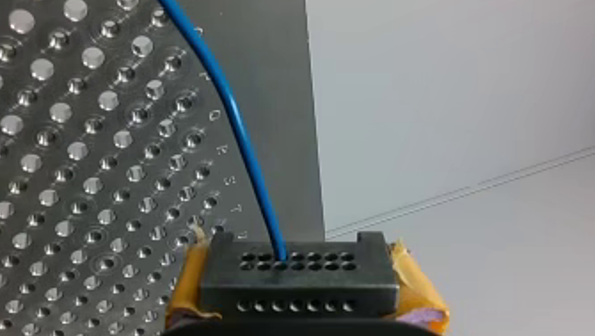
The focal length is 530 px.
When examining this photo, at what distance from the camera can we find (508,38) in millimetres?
1161

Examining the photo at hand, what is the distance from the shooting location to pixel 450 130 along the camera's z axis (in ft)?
4.101

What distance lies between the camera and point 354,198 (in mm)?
1279

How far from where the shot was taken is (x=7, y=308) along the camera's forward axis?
10.83 inches

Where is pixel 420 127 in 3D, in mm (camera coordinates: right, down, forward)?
(276, -92, 1215)

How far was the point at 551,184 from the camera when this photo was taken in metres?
1.349

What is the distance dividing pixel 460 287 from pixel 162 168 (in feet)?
3.232

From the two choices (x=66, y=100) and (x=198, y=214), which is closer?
(x=66, y=100)

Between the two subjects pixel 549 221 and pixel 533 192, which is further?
pixel 533 192

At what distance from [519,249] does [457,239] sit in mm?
132

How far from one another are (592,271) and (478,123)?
0.398 m

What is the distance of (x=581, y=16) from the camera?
1198 millimetres

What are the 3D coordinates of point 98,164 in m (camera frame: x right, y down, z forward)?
(-0.092, -0.002, 0.245)

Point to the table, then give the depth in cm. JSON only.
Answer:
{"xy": [16, 164], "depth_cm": 23.2}

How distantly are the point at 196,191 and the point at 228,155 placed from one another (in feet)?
0.084

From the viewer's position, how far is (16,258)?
26.1 centimetres

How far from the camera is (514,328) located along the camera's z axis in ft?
3.347
